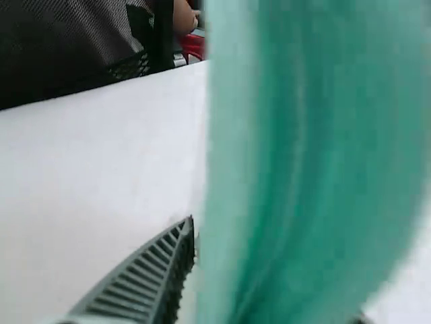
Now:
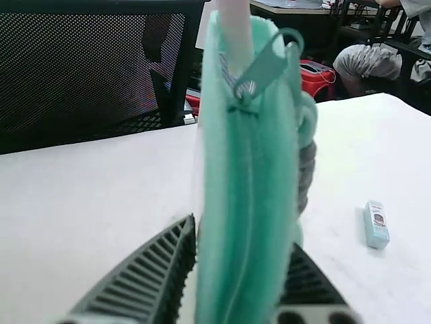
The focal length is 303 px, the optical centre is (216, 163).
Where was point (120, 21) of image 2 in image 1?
out of view
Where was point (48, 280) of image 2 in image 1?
[35, 264]
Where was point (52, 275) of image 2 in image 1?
[39, 258]
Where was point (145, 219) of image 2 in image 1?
[132, 185]
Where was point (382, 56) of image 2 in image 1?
out of view
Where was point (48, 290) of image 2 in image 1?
[37, 275]
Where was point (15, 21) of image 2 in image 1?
out of view
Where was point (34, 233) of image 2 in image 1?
[15, 213]
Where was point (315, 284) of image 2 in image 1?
on the gripper
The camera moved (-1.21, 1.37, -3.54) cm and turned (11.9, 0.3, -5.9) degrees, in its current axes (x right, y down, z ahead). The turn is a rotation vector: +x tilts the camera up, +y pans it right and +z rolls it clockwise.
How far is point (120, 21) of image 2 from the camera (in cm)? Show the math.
Match in image 1: out of view, so can't triangulate
Depth by eye: about 49.2 cm
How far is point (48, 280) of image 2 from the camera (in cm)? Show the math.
Match in image 1: (35, 264)
Lens distortion: small
With the camera's turn undone = (35, 264) rotated by (-11.9, -0.3, 5.9) degrees = (2, 319)
Parallax in x = 2 - 48 = -46 px
Pixels from centre = 2 - 216 = -214 px
Depth = (focal length * move right - pixels from centre * move ahead) / parallax = (303 * (-1.21) - (-214) * (-3.54)) / (-46) = (-366.63 - 757.56) / (-46) = -1124.19 / (-46) = 24.4 cm
